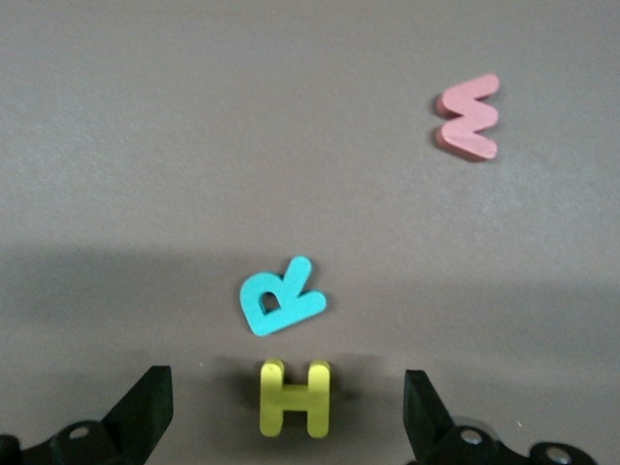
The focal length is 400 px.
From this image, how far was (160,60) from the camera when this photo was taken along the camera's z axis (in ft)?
0.570

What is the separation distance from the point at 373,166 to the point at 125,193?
109 mm

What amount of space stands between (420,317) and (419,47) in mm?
119

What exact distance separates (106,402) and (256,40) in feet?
0.568

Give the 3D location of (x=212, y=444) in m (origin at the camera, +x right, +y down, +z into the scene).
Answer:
(-0.043, 0.094, 0.173)

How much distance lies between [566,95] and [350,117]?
0.314 feet

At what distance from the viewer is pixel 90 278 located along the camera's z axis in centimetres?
17.4

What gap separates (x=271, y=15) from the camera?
173 millimetres

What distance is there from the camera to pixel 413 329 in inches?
6.78

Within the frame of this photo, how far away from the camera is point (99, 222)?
17.4 centimetres

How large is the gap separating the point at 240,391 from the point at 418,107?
0.147 metres

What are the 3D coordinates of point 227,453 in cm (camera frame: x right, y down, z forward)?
(-3.7, 9.8, 17.3)

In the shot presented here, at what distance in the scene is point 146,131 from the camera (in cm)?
17.4

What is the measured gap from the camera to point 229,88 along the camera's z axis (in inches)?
6.83

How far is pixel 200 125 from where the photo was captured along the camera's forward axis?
0.173m

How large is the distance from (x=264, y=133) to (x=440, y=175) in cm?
7.9

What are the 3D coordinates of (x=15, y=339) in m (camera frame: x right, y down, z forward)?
(-0.130, 0.047, 0.174)

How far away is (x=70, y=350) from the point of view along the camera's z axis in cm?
17.4
